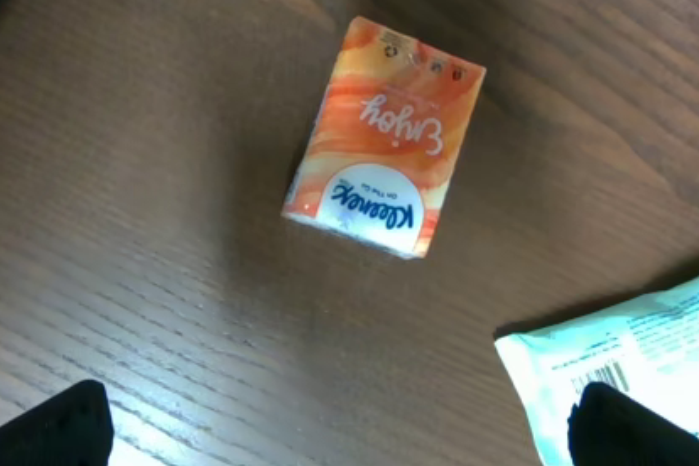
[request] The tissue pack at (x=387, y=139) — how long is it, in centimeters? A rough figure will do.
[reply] 7 cm
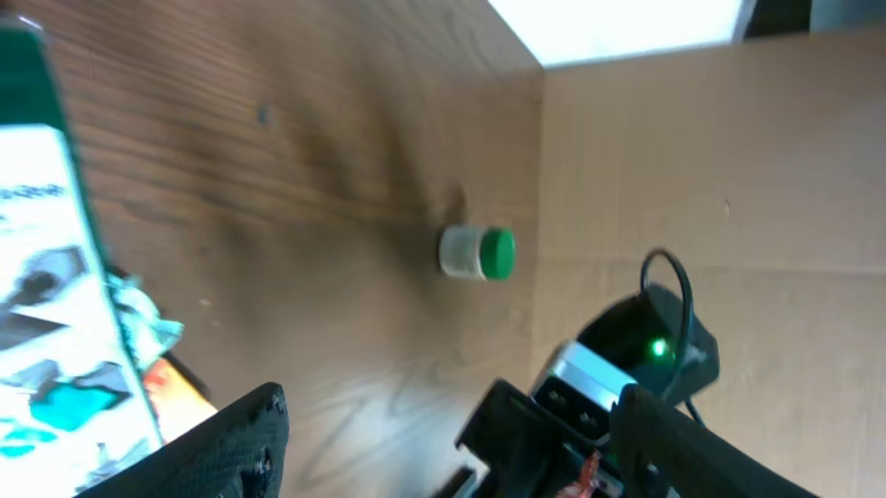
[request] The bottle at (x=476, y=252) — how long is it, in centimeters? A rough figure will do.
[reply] 10 cm
